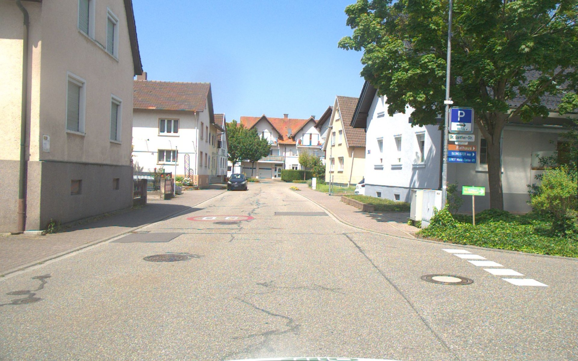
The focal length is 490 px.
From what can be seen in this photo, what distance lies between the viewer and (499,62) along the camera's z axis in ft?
38.0

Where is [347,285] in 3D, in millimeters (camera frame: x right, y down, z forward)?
(764, 1460, 6925)

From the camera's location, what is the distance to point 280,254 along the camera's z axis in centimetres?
952

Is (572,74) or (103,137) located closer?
(572,74)

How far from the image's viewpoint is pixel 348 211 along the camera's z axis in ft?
67.0

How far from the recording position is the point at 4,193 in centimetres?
1118

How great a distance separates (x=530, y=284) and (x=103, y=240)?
8942mm

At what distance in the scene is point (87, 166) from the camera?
556 inches

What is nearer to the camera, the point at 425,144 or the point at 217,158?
the point at 425,144

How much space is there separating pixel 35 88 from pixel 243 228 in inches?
252

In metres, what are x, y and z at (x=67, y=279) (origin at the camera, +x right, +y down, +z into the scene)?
(-3.32, 1.42, 7.14)

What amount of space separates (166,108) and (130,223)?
26.7 meters

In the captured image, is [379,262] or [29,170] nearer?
[379,262]

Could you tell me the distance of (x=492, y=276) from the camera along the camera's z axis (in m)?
7.67

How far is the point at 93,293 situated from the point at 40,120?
6551mm

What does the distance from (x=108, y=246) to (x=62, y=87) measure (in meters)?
4.49

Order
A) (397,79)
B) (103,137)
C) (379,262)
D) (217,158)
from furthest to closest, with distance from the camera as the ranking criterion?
(217,158) → (103,137) → (397,79) → (379,262)

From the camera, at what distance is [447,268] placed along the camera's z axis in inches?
323

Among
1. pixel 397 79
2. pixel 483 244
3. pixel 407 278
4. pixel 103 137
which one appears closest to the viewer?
pixel 407 278

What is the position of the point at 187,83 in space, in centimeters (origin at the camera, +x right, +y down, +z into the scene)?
(-972, -818, 4447)

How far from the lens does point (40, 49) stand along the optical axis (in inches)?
440

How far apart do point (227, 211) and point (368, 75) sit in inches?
331

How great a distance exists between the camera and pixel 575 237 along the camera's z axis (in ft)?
35.9
